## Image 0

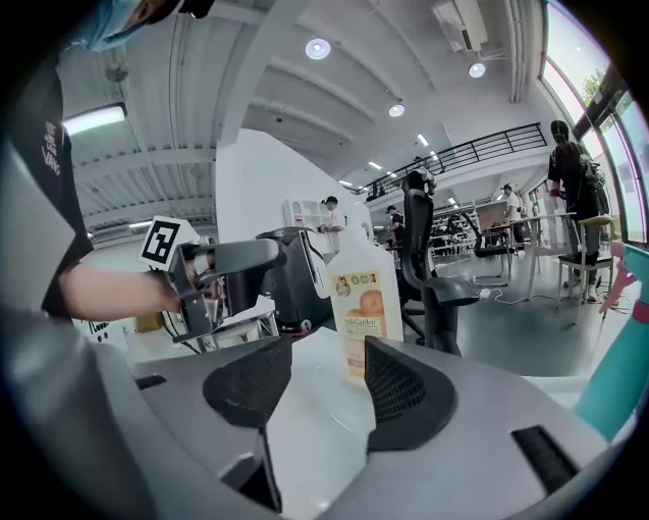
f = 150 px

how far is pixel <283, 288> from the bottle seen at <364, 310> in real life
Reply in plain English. The distance of the bottle seen at <364, 310> from pixel <283, 288> is about 129.9 centimeters.
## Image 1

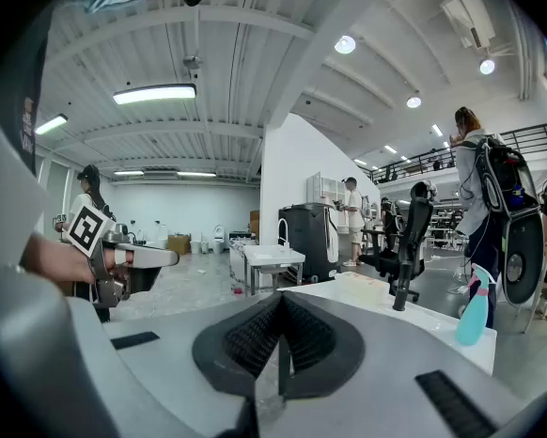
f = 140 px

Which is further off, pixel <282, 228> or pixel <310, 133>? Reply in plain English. In terms of distance to the camera, between pixel <282, 228> and pixel <310, 133> the larger belongs to pixel <310, 133>.
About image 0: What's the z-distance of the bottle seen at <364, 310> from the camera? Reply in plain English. Seen from the camera, the bottle seen at <364, 310> lies at a depth of 20.4 centimeters.
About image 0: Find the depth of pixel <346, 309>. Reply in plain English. Measured from the camera, pixel <346, 309> is 22.0 centimeters away.
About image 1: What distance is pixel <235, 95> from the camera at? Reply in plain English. The distance from the camera to pixel <235, 95> is 171.2 centimeters.
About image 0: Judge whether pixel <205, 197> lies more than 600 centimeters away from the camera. No
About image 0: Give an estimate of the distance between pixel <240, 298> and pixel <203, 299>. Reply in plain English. Straight-line distance, pixel <240, 298> to pixel <203, 299>: 6.4 centimeters.
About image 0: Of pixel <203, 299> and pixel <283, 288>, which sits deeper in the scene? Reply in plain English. As for pixel <203, 299> and pixel <283, 288>, the farther away is pixel <283, 288>.
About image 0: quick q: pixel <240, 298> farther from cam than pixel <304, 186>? No
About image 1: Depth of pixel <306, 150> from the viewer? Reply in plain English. Looking through the camera, pixel <306, 150> is about 327.5 centimeters away.
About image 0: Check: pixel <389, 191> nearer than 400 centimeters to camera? No
